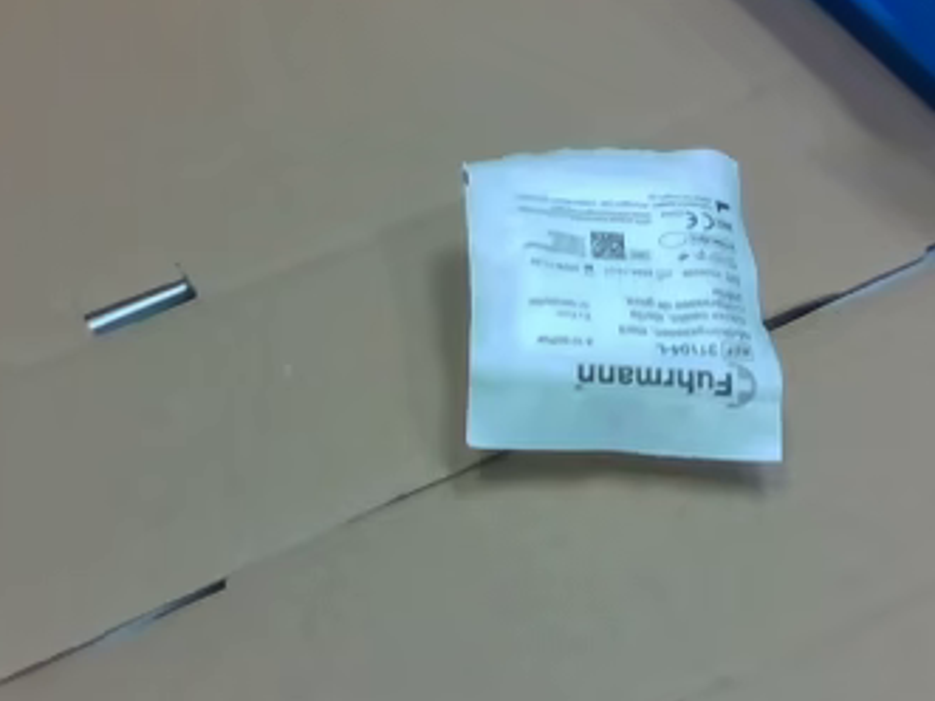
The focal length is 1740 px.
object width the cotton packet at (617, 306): 69 mm.
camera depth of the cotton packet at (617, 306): 400 mm.
